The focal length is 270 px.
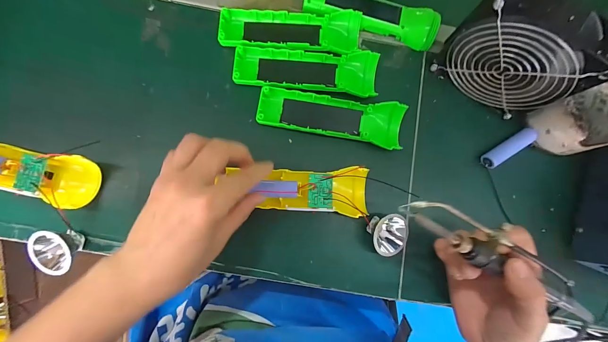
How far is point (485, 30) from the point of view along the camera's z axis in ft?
0.827

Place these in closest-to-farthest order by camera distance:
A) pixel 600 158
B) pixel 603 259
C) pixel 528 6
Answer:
pixel 528 6
pixel 603 259
pixel 600 158

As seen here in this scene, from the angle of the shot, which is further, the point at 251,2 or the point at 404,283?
the point at 251,2

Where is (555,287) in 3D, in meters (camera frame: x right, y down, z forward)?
(0.218, 0.101, 0.237)

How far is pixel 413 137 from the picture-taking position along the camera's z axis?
0.324 metres

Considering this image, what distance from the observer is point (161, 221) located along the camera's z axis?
0.642 feet

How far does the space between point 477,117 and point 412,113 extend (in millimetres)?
81

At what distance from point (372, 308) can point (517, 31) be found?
0.350 m

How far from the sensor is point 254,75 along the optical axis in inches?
12.43

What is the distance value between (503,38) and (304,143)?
8.32 inches

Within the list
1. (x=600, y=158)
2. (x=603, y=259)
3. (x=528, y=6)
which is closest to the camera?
(x=528, y=6)

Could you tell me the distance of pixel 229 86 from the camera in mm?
318

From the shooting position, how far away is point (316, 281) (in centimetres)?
29.2

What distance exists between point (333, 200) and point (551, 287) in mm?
203

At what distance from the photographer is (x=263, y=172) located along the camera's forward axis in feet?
0.831

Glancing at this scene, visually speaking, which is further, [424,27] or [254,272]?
[424,27]

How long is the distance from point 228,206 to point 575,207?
15.37 inches

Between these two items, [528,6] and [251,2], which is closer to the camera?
[528,6]

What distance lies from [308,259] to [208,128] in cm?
18.6

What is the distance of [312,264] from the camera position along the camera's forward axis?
0.969 feet

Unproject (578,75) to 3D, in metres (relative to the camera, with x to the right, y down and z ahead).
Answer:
(0.236, -0.082, 0.235)

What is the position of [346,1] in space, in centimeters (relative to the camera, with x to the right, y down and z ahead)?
(5.2, -20.8, 33.6)

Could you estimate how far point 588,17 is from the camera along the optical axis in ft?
0.742
